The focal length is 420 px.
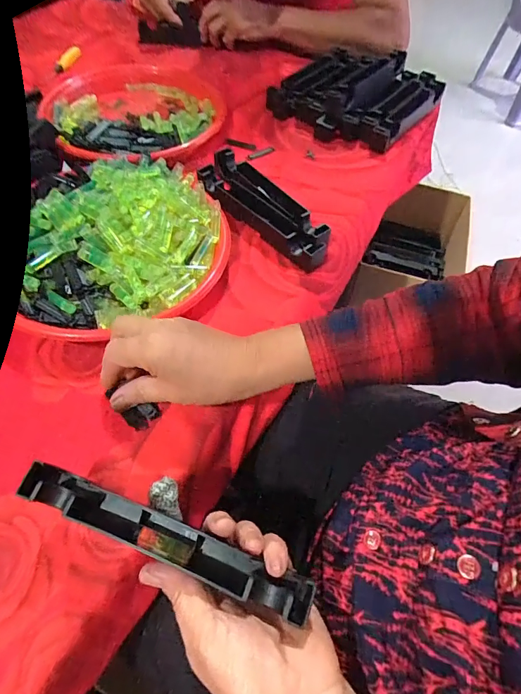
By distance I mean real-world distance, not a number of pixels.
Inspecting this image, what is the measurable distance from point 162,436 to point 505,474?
25.8cm

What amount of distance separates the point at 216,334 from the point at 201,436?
0.291 feet

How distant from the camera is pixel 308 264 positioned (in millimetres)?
469

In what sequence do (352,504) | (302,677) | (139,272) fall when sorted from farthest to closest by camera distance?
(139,272)
(352,504)
(302,677)

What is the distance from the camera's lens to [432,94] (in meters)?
0.685

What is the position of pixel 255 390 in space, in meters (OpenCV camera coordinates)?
(-0.004, 0.035, 0.336)

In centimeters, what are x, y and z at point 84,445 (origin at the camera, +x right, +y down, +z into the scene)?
(-14.7, 8.2, 34.9)

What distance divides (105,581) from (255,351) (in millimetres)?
199

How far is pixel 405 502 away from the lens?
11.97 inches

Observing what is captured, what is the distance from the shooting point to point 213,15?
0.673 m

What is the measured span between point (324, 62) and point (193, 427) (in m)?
0.628

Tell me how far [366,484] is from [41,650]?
26.3 cm

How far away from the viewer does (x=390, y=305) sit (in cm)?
33.9

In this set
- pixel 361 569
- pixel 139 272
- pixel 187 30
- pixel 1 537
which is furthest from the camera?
pixel 187 30

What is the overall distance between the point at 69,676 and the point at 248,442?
217 millimetres

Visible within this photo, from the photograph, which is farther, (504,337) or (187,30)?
(187,30)

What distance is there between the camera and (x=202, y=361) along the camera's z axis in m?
0.325

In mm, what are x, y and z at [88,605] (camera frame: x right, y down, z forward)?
(-119, 179, 290)

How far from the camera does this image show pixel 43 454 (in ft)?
1.124

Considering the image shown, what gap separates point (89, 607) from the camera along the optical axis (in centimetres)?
29.0

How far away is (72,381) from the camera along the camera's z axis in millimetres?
381

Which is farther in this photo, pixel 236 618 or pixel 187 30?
pixel 187 30
